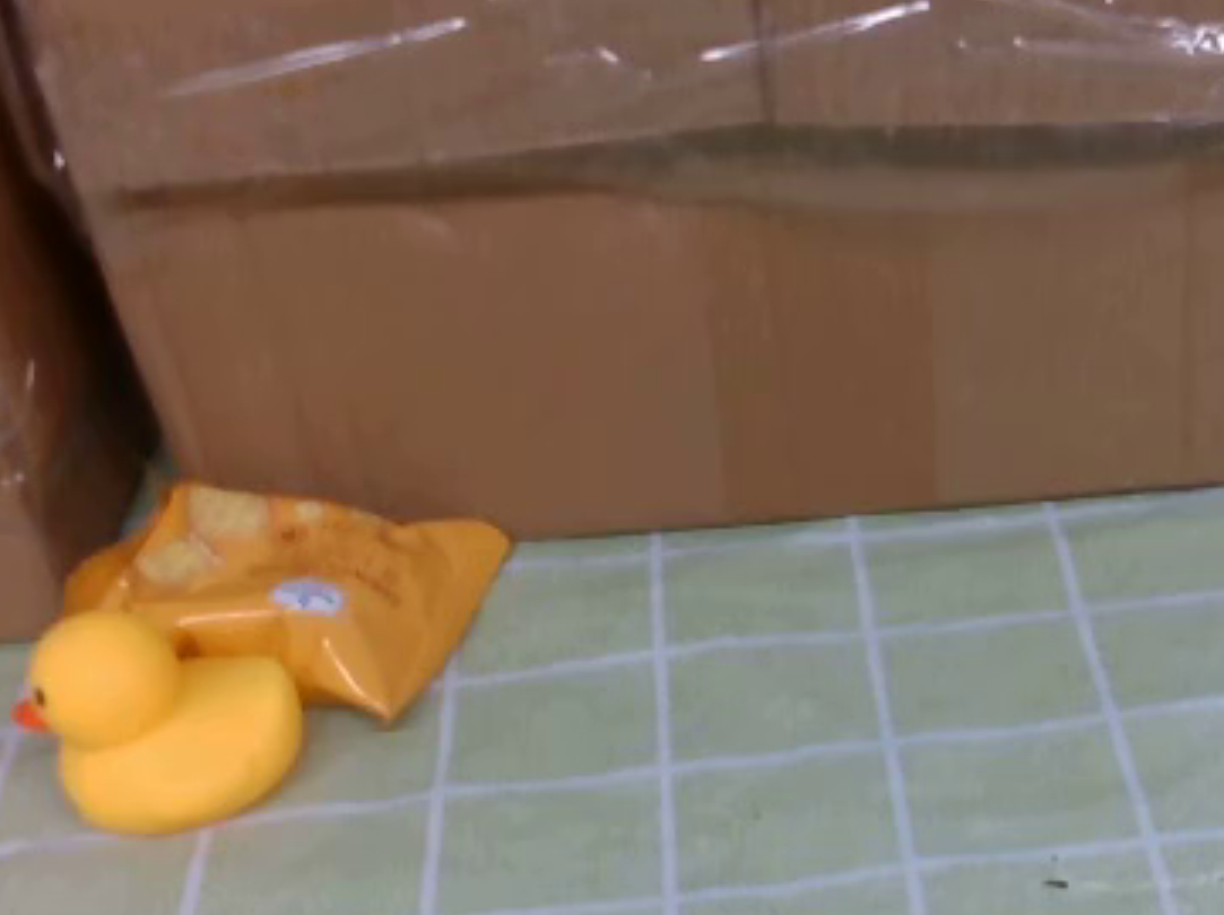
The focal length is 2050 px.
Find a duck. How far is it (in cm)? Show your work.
Location: (174, 743)
Edge pixels: (125, 833), (179, 661)
Size in pixels = √((179 - 125)² + (833 - 661)²) = 180 px
Real size ≈ 3.8 cm
Depth = focal length × real size / size in pixels = 2050 × 3.8 / 180 = 43.3 cm
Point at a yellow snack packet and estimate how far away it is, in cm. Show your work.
Location: (361, 601)
Edge pixels: (134, 536), (463, 630)
Size in pixels = √((463 - 134)² + (630 - 536)²) = 342 px
Real size ≈ 7.8 cm
Depth = focal length × real size / size in pixels = 2050 × 7.8 / 342 = 46.8 cm
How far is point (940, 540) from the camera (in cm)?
50.7
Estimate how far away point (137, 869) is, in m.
0.436
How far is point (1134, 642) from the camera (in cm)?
47.2
